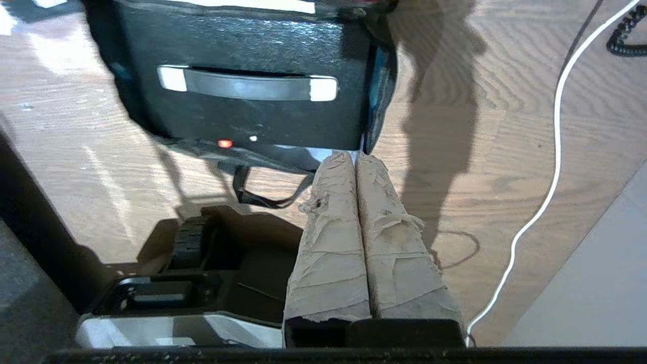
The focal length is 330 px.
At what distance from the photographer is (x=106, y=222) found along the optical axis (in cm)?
74.0

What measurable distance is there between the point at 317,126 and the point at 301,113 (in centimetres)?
2.5

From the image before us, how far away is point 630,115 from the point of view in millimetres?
516

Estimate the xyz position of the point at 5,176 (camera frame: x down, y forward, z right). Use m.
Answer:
(-0.016, 0.649, -0.644)

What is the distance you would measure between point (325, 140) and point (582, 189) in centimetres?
53.9

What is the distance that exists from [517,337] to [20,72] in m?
1.282

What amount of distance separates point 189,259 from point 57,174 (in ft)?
1.120

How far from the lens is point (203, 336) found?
0.521 metres

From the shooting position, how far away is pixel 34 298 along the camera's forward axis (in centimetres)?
68.0

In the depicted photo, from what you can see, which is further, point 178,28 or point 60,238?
point 60,238

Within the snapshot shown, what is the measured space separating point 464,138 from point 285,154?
32.2 centimetres

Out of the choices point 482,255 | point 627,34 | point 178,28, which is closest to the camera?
point 178,28

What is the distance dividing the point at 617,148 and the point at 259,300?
2.180 feet

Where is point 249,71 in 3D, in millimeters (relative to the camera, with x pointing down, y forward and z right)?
(-124, 354, -82)

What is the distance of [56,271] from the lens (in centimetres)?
75.9

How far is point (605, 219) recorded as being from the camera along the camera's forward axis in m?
0.645

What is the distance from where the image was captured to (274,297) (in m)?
0.549

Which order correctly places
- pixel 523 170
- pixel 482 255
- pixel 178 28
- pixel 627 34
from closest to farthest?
pixel 178 28 < pixel 627 34 < pixel 523 170 < pixel 482 255

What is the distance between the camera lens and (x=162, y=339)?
529mm

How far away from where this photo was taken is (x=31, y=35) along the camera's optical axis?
48.7cm

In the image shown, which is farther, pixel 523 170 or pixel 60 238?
pixel 60 238

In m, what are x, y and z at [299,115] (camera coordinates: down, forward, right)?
(-0.082, 0.384, -0.029)

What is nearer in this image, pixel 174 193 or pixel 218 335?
pixel 218 335
